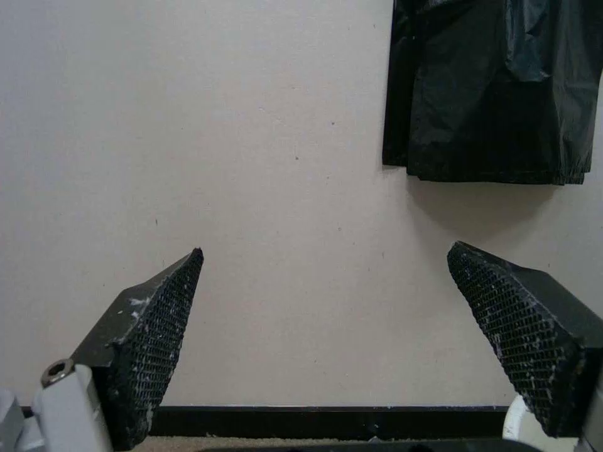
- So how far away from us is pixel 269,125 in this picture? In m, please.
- approx. 0.51 m
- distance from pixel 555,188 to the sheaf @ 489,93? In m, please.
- approx. 0.21 m
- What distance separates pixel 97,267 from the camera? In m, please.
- approx. 0.59 m
